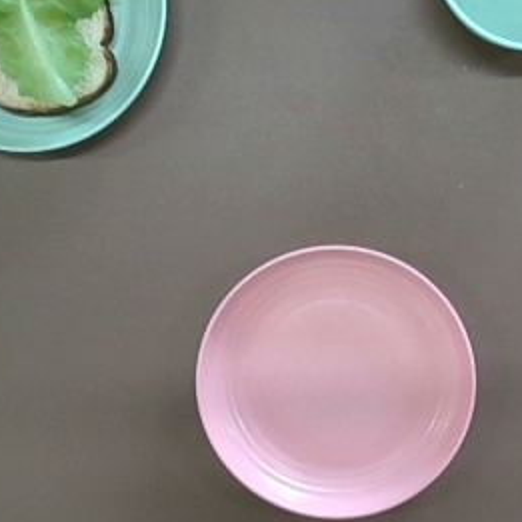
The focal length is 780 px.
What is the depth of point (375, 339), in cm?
56.6
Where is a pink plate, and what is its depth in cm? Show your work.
Pixel: (335, 385)
Edge pixels: (197, 382), (475, 382)
Apparent size = 475 - 197 = 278 px
Actual size ~ 19.7 cm
Depth = focal length * actual size / apparent size = 780 * 19.7 / 278 = 55.3 cm
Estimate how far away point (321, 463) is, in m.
0.575
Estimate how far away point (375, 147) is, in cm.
55.1
